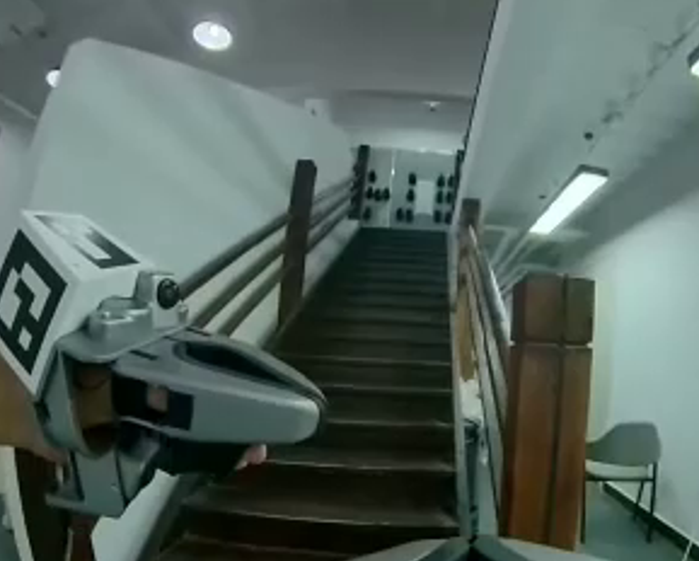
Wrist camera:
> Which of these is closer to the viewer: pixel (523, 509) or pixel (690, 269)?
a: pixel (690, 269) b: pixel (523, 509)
b: pixel (523, 509)
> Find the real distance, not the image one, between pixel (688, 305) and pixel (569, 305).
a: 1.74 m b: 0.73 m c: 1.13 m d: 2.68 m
a: 1.74 m
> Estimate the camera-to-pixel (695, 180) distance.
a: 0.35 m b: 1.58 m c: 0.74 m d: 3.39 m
b: 1.58 m
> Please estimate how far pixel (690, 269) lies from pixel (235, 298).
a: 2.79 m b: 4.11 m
a: 2.79 m
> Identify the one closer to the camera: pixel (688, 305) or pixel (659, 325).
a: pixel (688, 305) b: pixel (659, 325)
a: pixel (688, 305)
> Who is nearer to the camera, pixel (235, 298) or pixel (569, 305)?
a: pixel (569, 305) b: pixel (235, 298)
a: pixel (569, 305)
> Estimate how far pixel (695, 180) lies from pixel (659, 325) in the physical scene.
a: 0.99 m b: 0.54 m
a: 0.99 m
